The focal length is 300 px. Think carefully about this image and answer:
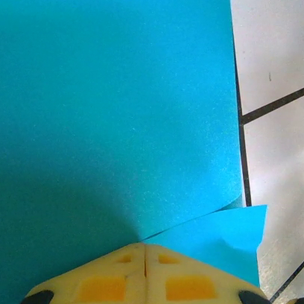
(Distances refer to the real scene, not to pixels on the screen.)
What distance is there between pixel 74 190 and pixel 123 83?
33 millimetres

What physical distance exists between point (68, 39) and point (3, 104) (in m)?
0.023

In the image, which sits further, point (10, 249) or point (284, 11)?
point (284, 11)

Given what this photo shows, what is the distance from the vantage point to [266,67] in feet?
0.425

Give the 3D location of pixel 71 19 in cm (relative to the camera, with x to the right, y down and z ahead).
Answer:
(-2.0, -3.3, 7.2)

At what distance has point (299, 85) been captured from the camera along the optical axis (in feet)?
0.491

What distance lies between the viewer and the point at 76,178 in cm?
7.8

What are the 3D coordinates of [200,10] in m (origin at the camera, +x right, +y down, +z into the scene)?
(0.016, -0.048, 0.100)

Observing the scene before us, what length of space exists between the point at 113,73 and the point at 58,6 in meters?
0.021

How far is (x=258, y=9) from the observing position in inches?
4.77

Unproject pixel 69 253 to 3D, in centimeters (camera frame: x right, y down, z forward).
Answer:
(-2.3, 2.7, 7.9)

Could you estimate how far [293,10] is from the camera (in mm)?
139

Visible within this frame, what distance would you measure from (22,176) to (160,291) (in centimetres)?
4.1

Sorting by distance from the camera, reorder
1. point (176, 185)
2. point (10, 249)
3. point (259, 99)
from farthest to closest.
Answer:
1. point (259, 99)
2. point (176, 185)
3. point (10, 249)

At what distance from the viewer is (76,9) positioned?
7.3 centimetres

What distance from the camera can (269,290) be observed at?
0.511 ft

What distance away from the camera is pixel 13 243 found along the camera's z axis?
69 millimetres

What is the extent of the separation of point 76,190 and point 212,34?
71mm

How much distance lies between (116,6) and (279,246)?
5.48 inches

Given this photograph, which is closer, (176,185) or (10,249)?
(10,249)

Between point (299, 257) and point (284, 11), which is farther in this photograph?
point (299, 257)

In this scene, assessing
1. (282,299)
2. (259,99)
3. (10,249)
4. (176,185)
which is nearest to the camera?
(10,249)

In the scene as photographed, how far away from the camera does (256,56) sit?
0.406ft
